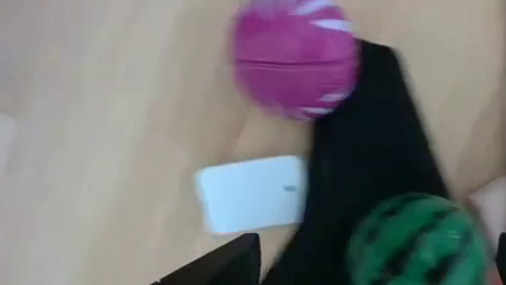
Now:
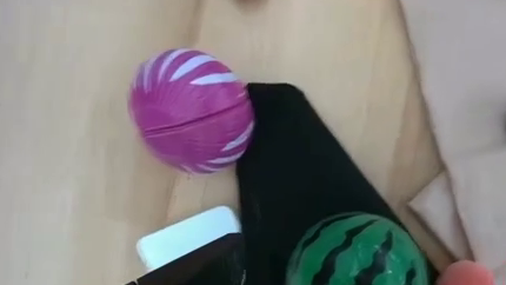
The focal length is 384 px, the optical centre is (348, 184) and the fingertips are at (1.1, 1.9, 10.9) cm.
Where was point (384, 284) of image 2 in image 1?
[456, 272]
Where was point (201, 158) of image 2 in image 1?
[293, 102]
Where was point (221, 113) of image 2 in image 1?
[332, 63]
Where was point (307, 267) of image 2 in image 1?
[386, 240]
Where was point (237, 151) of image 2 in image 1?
[332, 105]
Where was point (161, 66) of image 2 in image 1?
out of view
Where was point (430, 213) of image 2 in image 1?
[487, 211]
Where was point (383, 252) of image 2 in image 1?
[463, 242]
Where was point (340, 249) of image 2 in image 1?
[424, 229]
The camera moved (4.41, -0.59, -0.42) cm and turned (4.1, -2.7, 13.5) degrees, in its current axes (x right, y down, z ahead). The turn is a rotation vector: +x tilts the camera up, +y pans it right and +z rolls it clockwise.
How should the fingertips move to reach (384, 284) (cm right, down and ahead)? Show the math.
Match in image 1: (456, 272)
Lens distortion: small
Corrected for the turn = (456, 272) rotated by (-4.1, 2.7, -13.5) degrees = (499, 272)
Shift in x = 499 − 384 = 115 px
Pixels from centre = 499 − 348 = 151 px
Depth = (focal length × move right − pixels from centre × move ahead) / shift = (384 × 4.41 − 151 × (-0.42)) / 115 = (1693.44 − (-63.42)) / 115 = 1756.86 / 115 = 15.3 cm
Right of the camera = (x − centre x) × depth / focal length = (384 − 348) × 15.3 / 384 = 1.4 cm
Down from the camera = (y − centre y) × depth / focal length = (284 − 184) × 15.3 / 384 = 4.0 cm
Offset = (right, down, depth) − fingertips = (1.4, 4.0, 15.3) − (1.1, 1.9, 10.9) = (0.3, 2.1, 4.4) cm
Would the fingertips close on that exact spot? no
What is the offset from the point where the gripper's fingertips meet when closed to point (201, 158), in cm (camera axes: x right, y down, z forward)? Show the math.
Match in image 1: (293, 102)
Lens distortion: small
Corrected for the turn = (293, 102) rotated by (-4.1, 2.7, -13.5) degrees = (298, 143)
Shift in x = 298 − 201 = 97 px
Pixels from centre = 298 − 348 = -50 px
Depth = (focal length × move right − pixels from centre × move ahead) / shift = (384 × 4.41 − (-50) × (-0.42)) / 97 = (1693.44 − 21) / 97 = 1672.44 / 97 = 17.2 cm
Right of the camera = (x − centre x) × depth / focal length = (201 − 348) × 17.2 / 384 = -6.6 cm
Down from the camera = (y − centre y) × depth / focal length = (158 − 184) × 17.2 / 384 = -1.2 cm
Offset = (right, down, depth) − fingertips = (-6.6, -1.2, 17.2) − (1.1, 1.9, 10.9) = (-7.7, -3.1, 6.3) cm
Would the fingertips close on that exact spot? no
